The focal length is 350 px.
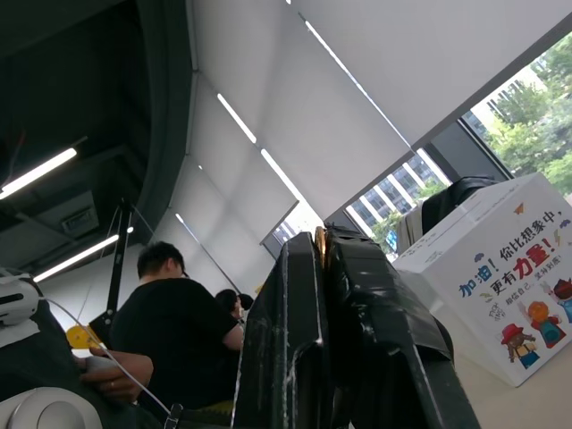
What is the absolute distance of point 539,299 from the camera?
0.357m

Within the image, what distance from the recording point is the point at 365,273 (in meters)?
0.068

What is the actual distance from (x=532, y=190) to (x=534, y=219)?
0.105ft

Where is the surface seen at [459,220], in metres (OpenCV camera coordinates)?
(0.223, 0.007, 0.440)

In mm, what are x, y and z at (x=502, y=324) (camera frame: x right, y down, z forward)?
(222, 110, 352)

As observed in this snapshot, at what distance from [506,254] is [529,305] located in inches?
2.15

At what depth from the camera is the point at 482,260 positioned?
0.365m

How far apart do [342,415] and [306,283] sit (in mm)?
26

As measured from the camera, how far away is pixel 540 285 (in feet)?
1.181

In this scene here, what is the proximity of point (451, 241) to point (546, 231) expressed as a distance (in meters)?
0.097

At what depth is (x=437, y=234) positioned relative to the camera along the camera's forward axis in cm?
46.0

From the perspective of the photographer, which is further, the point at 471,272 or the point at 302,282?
the point at 471,272

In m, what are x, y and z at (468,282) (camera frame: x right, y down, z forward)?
(0.192, 0.070, 0.361)

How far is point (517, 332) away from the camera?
0.350 meters

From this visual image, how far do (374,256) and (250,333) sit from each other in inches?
1.19

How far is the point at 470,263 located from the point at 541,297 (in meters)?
0.077

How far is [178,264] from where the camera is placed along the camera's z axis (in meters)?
1.318

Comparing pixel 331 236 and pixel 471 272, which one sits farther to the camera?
pixel 471 272

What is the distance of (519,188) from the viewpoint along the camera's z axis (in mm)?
384

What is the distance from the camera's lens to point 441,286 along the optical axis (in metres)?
0.361
